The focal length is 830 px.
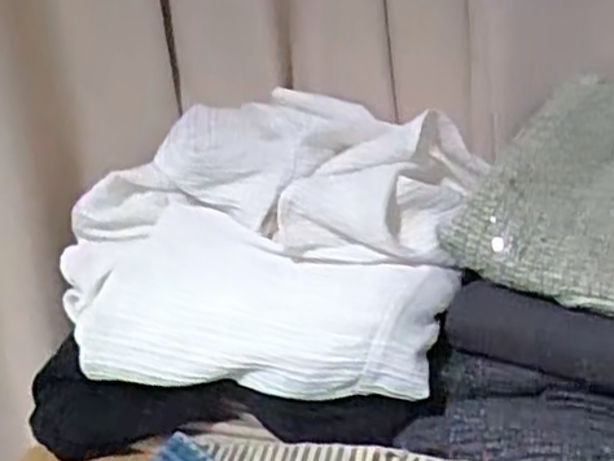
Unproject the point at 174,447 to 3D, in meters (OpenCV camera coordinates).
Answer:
(-0.096, 0.157, 0.604)

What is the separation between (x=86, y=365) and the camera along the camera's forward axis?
60.6cm

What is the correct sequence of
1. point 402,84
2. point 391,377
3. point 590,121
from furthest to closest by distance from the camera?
point 402,84 → point 590,121 → point 391,377

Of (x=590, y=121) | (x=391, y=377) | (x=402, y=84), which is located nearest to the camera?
(x=391, y=377)

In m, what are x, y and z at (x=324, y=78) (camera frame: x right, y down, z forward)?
(0.019, -0.161, 0.874)

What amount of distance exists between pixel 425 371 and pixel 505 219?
0.399 feet

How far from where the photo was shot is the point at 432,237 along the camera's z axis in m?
0.609

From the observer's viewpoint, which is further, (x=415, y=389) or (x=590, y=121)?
(x=590, y=121)

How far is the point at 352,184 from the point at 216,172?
0.103 m

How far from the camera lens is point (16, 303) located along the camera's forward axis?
873 mm

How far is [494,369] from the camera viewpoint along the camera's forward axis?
59.3cm

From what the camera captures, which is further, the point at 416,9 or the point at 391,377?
the point at 416,9

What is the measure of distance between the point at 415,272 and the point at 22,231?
42.8 cm

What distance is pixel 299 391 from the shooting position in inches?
22.67

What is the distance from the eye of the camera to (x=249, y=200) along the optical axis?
63.4 centimetres

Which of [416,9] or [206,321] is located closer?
[206,321]

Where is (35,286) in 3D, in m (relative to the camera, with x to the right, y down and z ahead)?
(-0.280, 0.058, 0.864)

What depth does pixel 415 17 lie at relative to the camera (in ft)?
2.245

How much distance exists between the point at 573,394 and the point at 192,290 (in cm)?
27.1

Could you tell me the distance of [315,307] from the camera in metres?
0.576

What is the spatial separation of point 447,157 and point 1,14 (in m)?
0.465

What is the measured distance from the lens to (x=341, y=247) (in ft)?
1.982

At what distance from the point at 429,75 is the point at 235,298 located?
37.3 cm
